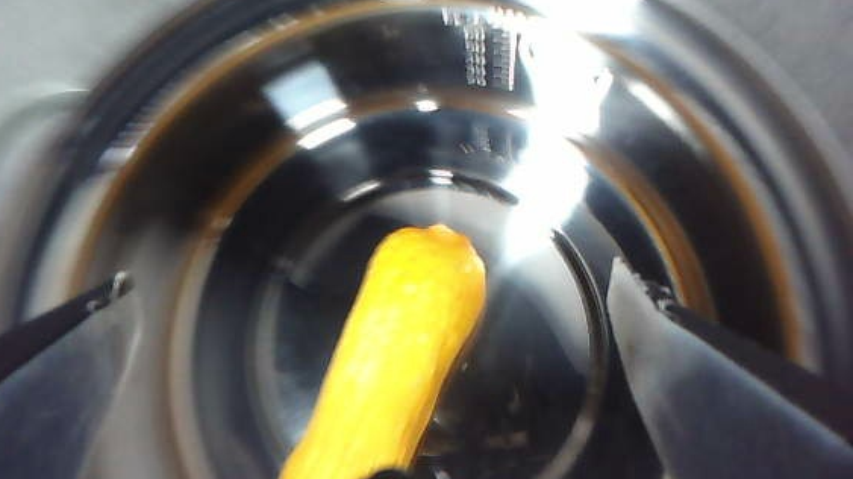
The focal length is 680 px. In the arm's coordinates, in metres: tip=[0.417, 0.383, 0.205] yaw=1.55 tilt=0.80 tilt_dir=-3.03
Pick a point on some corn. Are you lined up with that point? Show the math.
Corn: at (391, 369)
Going straight down, the gripper lands at: (413, 355)
Gap right in the image: about -0.007 m
Gap up in the image: about -0.004 m
Image right, in the arm's axes = (cos(yaw), sin(yaw)) = (cos(1.55), sin(1.55)) = (0.021, 1.000)
Image up, in the arm's axes = (-sin(yaw), cos(yaw)) = (-1.000, 0.021)
Move = gap right * image right + gap up * image up = -0.007 * (0.021, 1.000) + (-0.004) * (-1.000, 0.021) = (0.004, -0.007) m
Target = tip + move = (0.417, 0.383) + (0.004, -0.007) = (0.421, 0.376) m
Distance to move = sqrt(0.004^2 + (-0.007)^2) = 0.008 m
Lined up (within 0.02 m)? 0.008 < 0.02, so yes
